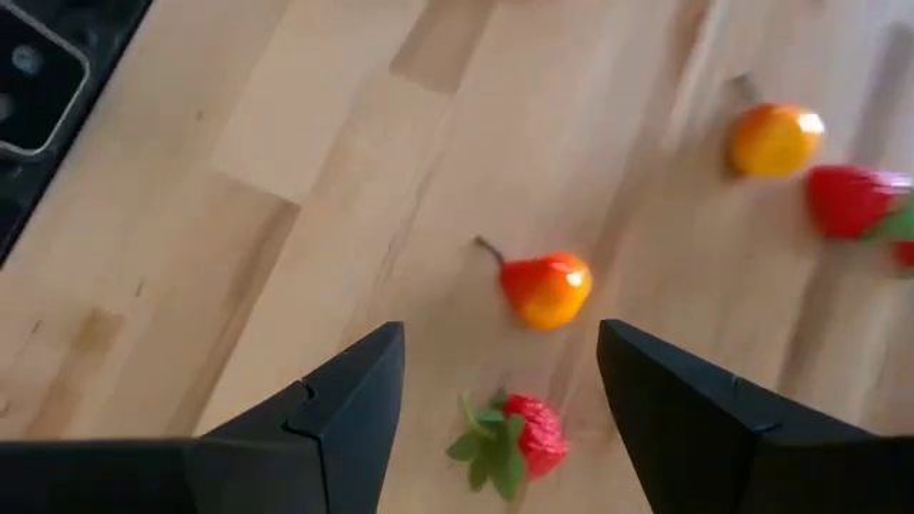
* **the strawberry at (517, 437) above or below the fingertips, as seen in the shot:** below
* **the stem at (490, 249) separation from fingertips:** 92 mm
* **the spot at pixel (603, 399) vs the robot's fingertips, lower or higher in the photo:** lower
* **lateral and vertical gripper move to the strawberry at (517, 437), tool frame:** right 8 mm, down 62 mm
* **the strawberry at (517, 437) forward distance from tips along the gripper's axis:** 36 mm
